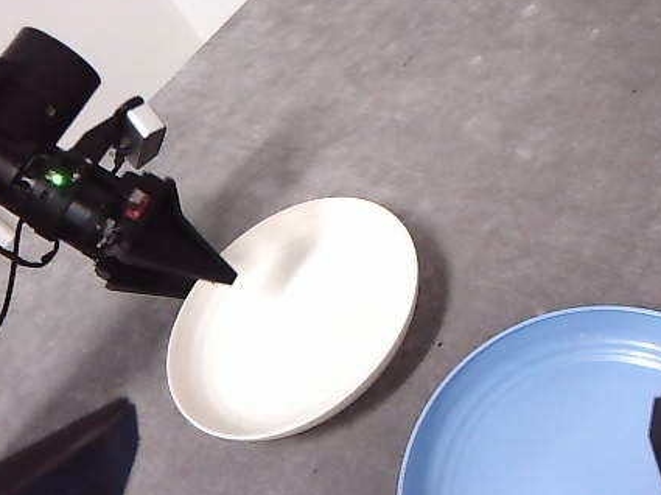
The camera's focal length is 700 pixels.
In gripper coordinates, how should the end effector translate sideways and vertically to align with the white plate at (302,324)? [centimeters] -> 6.5 centimeters left, 15.9 centimeters down.
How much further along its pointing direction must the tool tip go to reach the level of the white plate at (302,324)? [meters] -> 0.345 meters.
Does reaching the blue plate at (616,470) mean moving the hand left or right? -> Right.
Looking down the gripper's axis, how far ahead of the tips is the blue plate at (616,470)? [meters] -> 0.184 meters.
